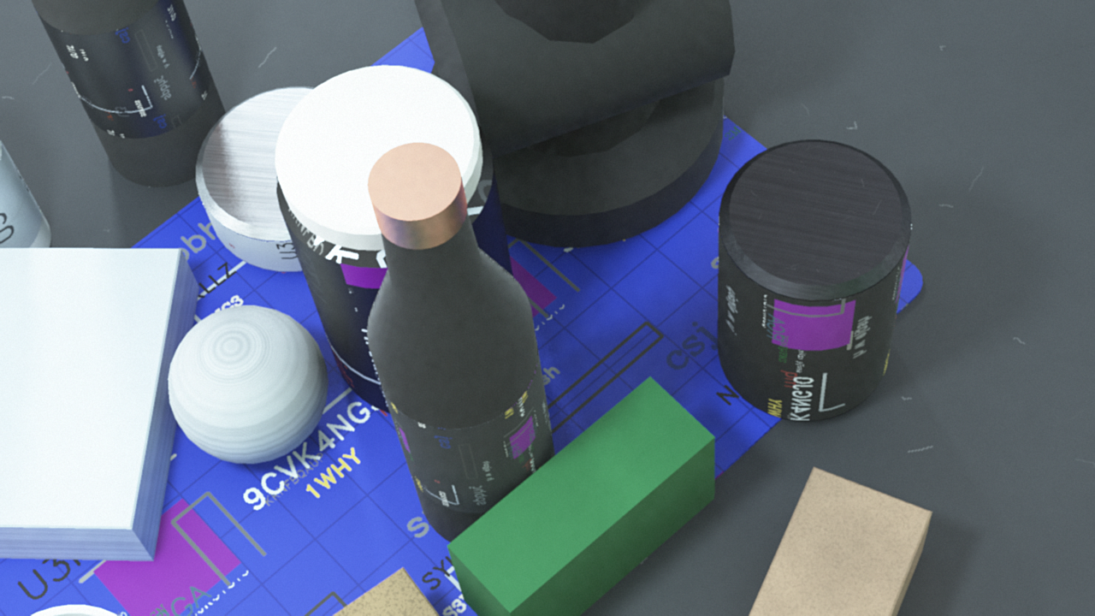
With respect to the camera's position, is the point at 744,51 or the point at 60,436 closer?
the point at 60,436

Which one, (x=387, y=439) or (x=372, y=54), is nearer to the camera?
(x=387, y=439)

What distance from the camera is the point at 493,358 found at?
641mm

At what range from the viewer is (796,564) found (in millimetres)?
710

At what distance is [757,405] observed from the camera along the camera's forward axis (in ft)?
2.56

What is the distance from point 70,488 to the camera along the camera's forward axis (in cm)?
75.4

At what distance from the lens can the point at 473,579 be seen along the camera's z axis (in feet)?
2.31

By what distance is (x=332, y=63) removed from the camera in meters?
0.90

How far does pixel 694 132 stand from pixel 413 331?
23.9cm

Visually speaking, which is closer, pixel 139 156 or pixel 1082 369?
pixel 1082 369

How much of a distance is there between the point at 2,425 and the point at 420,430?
207 millimetres

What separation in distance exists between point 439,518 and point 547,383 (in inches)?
3.41

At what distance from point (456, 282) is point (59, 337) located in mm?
256

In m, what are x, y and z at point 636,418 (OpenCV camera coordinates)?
(0.035, 0.044, 0.726)

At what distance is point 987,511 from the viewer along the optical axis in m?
0.76

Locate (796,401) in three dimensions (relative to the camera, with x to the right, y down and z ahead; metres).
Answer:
(0.103, 0.039, 0.765)

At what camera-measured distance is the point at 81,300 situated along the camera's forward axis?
0.80 meters
